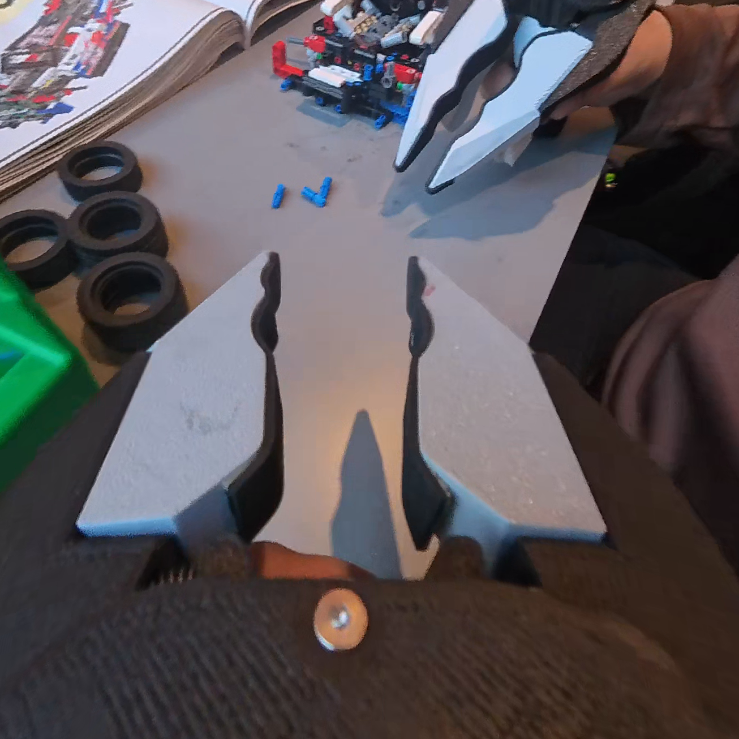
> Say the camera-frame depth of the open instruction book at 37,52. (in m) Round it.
0.27
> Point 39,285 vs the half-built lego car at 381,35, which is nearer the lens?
point 39,285
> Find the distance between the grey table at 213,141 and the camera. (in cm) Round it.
27
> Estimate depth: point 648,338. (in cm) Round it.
28
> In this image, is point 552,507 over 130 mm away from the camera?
no
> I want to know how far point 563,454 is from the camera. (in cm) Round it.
8
